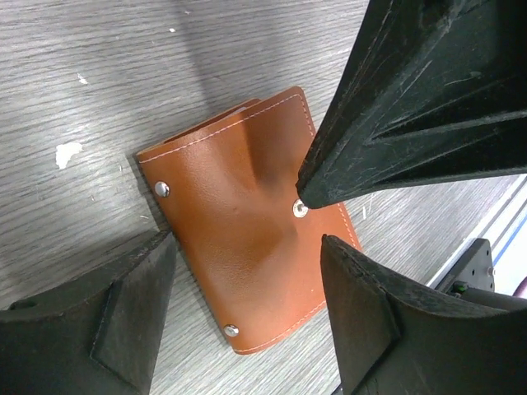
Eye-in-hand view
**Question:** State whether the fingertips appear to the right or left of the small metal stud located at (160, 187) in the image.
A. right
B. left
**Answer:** A

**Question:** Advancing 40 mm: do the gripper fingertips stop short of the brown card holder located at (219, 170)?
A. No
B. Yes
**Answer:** A

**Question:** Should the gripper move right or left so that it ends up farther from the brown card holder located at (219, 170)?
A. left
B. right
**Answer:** B

